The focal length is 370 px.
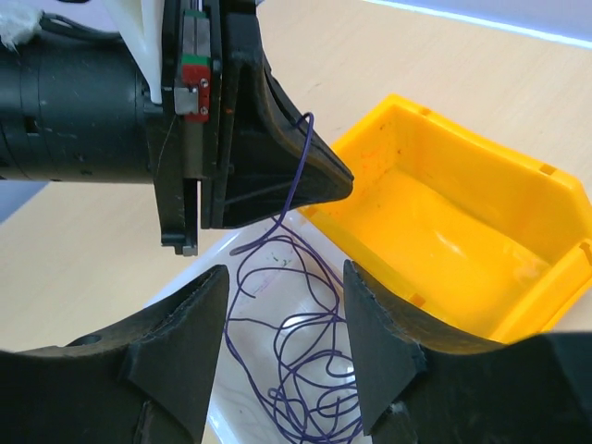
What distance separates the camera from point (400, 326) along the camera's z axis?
8.3cm

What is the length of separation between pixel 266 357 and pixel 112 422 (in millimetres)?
233

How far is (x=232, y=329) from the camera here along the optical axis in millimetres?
301

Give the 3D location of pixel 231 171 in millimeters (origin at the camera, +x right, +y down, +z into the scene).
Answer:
(-30, -24, 165)

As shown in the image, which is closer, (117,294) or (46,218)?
(117,294)

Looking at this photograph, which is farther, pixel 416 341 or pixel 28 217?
pixel 28 217

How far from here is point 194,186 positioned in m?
0.16

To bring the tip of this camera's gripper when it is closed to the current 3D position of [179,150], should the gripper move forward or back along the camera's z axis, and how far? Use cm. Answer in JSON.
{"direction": "back", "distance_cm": 3.0}

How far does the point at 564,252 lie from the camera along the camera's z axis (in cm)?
23.6

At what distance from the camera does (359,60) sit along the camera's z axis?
43.0 centimetres

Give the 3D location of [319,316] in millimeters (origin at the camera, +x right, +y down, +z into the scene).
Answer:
(17, 71, 281)

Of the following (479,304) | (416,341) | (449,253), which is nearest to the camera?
(416,341)

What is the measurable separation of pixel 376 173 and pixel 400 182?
23mm

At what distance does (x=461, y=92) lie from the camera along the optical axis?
14.26 inches

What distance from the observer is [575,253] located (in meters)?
0.21

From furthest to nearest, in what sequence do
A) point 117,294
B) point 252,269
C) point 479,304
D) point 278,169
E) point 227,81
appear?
1. point 117,294
2. point 252,269
3. point 479,304
4. point 278,169
5. point 227,81

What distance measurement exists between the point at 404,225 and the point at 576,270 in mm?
119

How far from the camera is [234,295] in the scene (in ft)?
1.03

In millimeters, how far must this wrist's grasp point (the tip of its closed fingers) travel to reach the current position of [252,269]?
176

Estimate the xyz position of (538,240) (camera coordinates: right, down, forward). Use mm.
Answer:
(167, 11, 250)

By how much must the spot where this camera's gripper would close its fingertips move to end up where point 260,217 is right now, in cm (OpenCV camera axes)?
(-1.4, -2.3, 4.2)

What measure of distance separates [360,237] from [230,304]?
124 mm

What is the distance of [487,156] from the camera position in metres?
0.23

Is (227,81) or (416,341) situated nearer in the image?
(416,341)

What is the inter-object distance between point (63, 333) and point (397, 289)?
325 millimetres

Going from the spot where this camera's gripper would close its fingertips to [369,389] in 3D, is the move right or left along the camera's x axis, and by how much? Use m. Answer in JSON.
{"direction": "right", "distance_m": 0.022}

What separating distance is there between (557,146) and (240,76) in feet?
0.99
